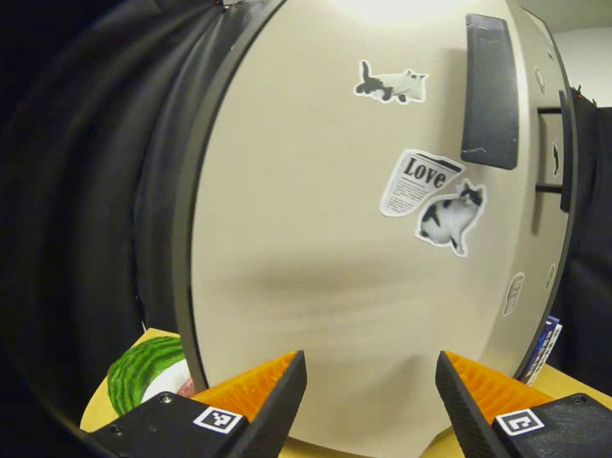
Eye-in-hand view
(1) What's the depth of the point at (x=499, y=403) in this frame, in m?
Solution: ~0.061 meters
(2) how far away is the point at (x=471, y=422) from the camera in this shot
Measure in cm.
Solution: ~5.8 centimeters
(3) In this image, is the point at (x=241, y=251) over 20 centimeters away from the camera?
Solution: no
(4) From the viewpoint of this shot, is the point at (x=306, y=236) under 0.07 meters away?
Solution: no
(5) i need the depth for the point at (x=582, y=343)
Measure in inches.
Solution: ~20.8 inches
